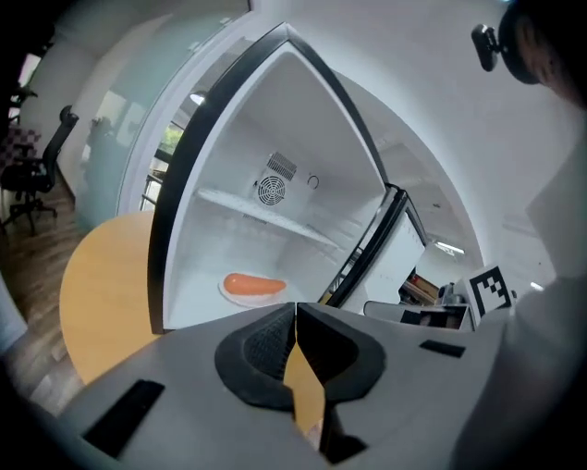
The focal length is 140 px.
> Depth of the plate near (248, 300) from the viewer? Measure in inches. Digits only.
12
> Depth to the spot at (262, 288), please. Measure in inches. Digits only.
13
> Assess if the spot at (311, 143) is at a larger distance from the camera than the spot at (403, 257). Write 1 for yes and 0 for no.
0
> what depth is the spot at (343, 299) at
Measure in inches. Digits only.
14
> Could you estimate how far the spot at (385, 313) is from the camera? Measure in inches. Digits only.
6
> Are the camera and the spot at (404, 196) separated by more than 8 in? Write 1 for yes and 0 for no.
1
